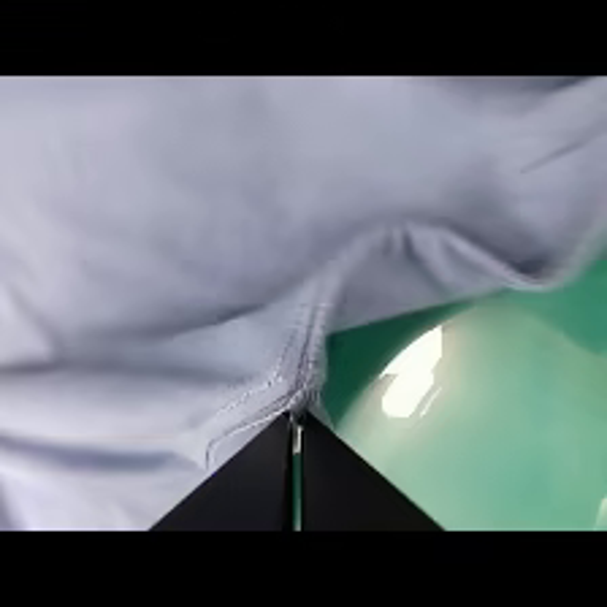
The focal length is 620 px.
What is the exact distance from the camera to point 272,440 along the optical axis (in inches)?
5.69

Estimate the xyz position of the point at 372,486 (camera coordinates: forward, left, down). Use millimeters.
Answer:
(119, -21, 29)

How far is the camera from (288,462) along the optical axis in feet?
0.458

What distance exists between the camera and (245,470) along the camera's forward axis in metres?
0.127

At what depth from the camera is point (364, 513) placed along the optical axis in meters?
0.107

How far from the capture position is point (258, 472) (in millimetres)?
126

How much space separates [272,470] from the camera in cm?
12.8

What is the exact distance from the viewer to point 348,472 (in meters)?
0.125

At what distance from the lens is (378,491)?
0.380 ft

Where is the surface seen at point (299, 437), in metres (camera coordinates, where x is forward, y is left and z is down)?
(0.148, -0.009, 0.024)

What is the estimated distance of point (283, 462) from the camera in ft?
0.440
